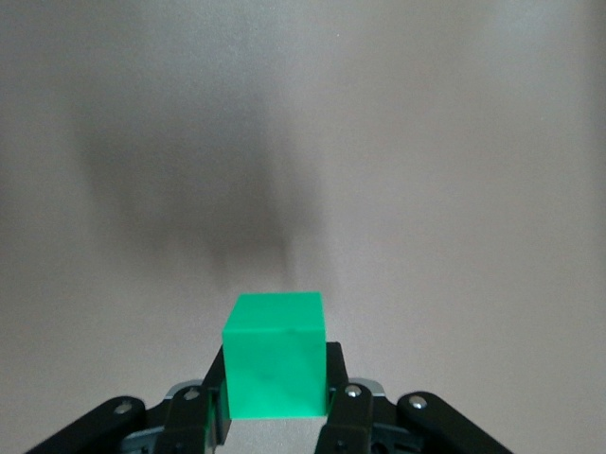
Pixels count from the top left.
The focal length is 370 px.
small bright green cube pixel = (276, 355)
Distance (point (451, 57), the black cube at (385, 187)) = no black cube visible
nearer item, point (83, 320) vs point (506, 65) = point (83, 320)
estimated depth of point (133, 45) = 223 millimeters
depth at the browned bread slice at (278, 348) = not in this picture
